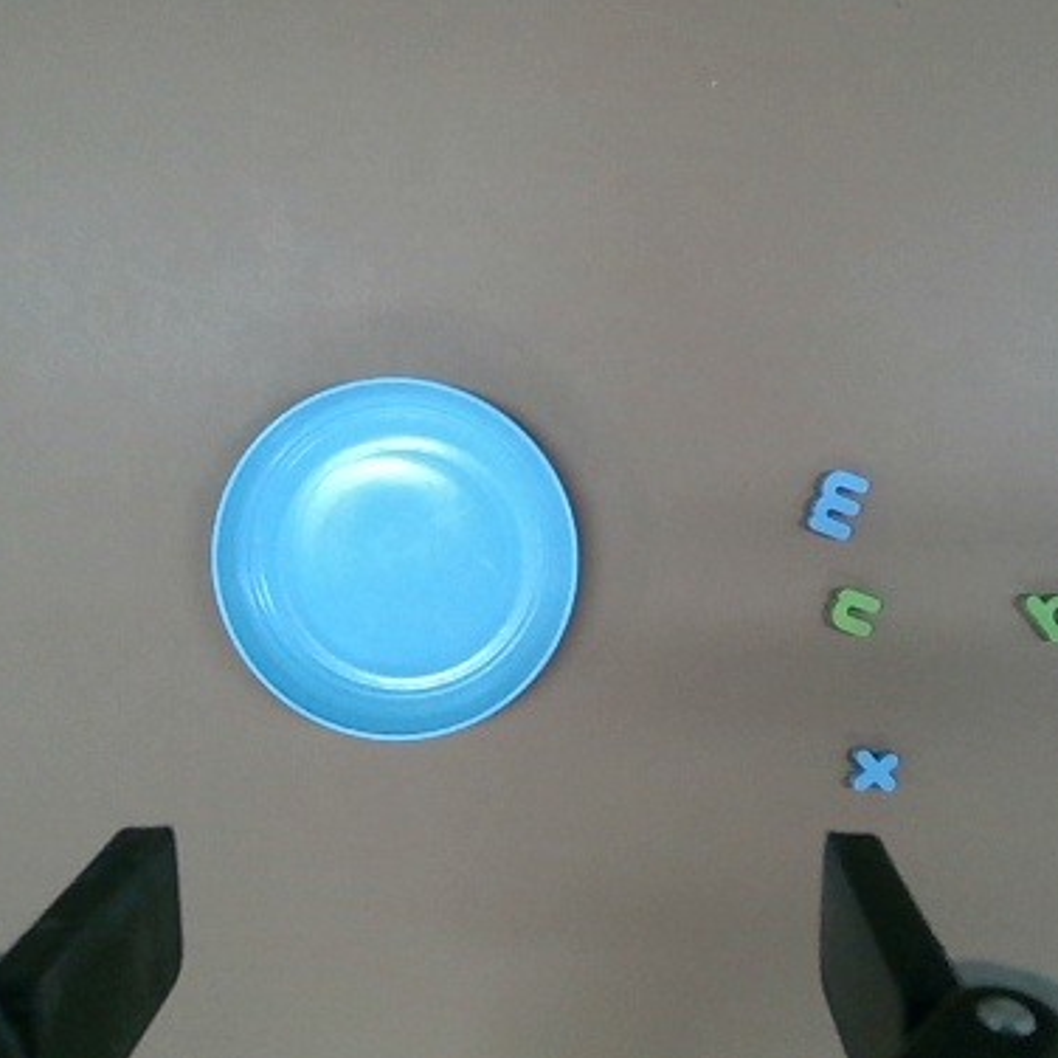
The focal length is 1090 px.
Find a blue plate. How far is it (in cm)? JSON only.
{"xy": [395, 552], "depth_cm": 61.2}
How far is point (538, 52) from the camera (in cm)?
60.0
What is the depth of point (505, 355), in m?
0.611
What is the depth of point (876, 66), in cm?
60.3
